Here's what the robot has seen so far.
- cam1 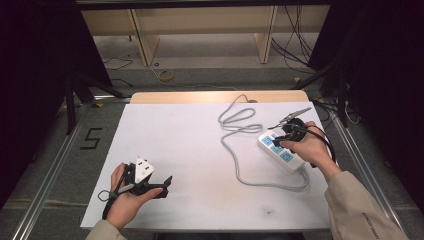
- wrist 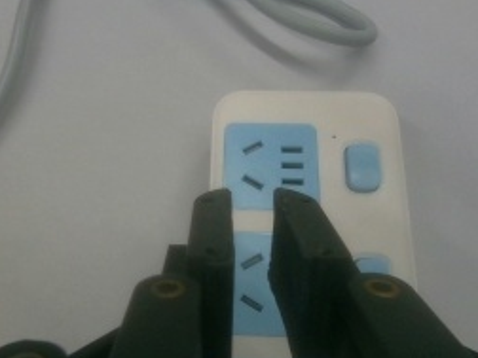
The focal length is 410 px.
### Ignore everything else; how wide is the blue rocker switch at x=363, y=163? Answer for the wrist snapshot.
Roughly 0.5 in.

